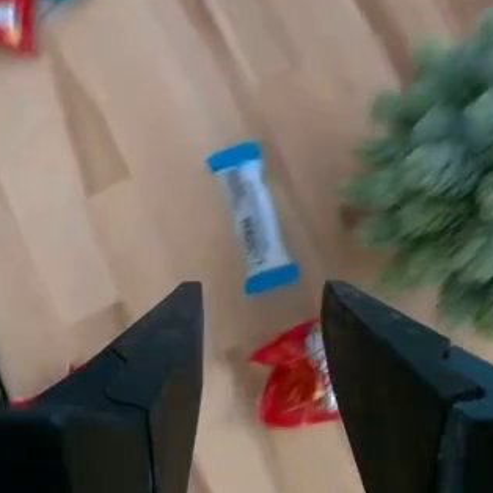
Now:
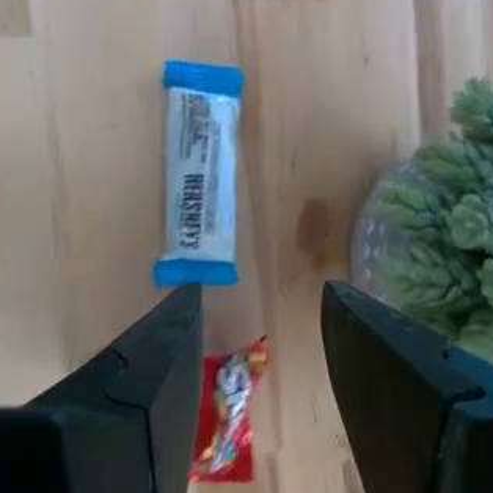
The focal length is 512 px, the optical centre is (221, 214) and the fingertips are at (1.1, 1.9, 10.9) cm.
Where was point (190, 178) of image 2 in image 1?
[245, 221]
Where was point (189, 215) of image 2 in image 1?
[251, 245]
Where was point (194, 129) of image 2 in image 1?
[236, 191]
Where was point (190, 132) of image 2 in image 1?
[235, 193]
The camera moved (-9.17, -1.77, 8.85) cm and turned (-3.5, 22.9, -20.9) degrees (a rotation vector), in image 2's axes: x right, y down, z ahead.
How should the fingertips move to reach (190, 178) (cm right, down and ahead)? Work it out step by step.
In image 1: (245, 221)
Lens distortion: small
With the camera's turn undone = (245, 221) rotated by (3.5, -22.9, 20.9) degrees = (39, 159)
Shift in x = 39 - 190 = -151 px
Pixels from centre = 39 - 221 = -182 px
Depth = (focal length * move right - pixels from centre * move ahead) / shift = (512 * (-9.17) - (-182) * 8.85) / (-151) = (-4695.04 - (-1610.7)) / (-151) = -3084.34 / (-151) = 20.4 cm
Right of the camera = (x - centre x) * depth / focal length = (190 - 221) * 20.4 / 512 = -1.2 cm
Down from the camera = (y - centre y) * depth / focal length = (178 - 214) * 20.4 / 512 = -1.4 cm
From the fingertips = (right, down, depth) - fingertips = (-1.2, -1.4, 20.4) - (1.1, 1.9, 10.9) = (-2.3, -3.3, 9.5) cm
Between the fingers? no
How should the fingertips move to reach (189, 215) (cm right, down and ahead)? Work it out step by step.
In image 1: (251, 245)
Lens distortion: small
With the camera's turn undone = (251, 245) rotated by (3.5, -22.9, 20.9) degrees = (36, 185)
Shift in x = 36 - 189 = -153 px
Pixels from centre = 36 - 221 = -185 px
Depth = (focal length * move right - pixels from centre * move ahead) / shift = (512 * (-9.17) - (-185) * 8.85) / (-153) = (-4695.04 - (-1637.25)) / (-153) = -3057.79 / (-153) = 20.0 cm
Right of the camera = (x - centre x) * depth / focal length = (189 - 221) * 20.0 / 512 = -1.2 cm
Down from the camera = (y - centre y) * depth / focal length = (215 - 214) * 20.0 / 512 = 0.0 cm
From the fingertips = (right, down, depth) - fingertips = (-1.2, 0.0, 20.0) - (1.1, 1.9, 10.9) = (-2.3, -1.9, 9.1) cm
Between the fingers? no
